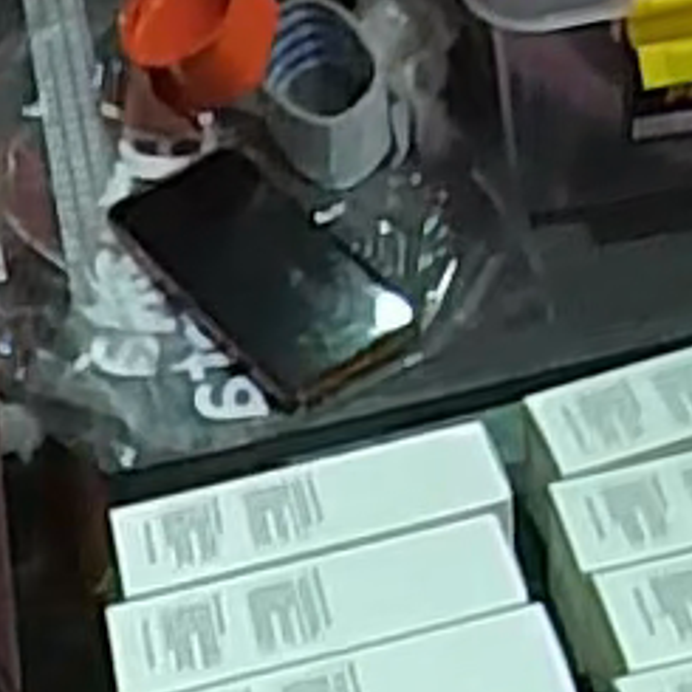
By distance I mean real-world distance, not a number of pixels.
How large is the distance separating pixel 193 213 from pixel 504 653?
0.343m

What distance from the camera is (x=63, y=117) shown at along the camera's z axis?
0.879m

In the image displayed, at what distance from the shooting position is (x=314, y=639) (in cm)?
57.0

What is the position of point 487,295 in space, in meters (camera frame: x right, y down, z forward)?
(0.066, -0.024, 0.769)

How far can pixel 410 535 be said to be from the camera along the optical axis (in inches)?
23.47

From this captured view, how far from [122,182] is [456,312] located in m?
0.195

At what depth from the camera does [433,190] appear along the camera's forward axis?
818 mm

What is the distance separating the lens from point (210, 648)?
0.569m

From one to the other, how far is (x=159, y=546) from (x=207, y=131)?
32.5 centimetres

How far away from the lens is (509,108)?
0.763 metres

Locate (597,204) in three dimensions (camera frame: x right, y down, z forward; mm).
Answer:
(123, -69, 807)

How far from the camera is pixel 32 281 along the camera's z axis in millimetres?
777

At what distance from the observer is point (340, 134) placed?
2.659ft

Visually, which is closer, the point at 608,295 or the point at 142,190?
the point at 608,295

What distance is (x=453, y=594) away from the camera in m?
0.577

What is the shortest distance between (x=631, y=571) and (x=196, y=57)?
1.178ft

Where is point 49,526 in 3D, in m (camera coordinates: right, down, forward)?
(-0.318, 0.194, 1.783)

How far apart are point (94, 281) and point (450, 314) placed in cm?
17.5

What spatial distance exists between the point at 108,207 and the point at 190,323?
92mm
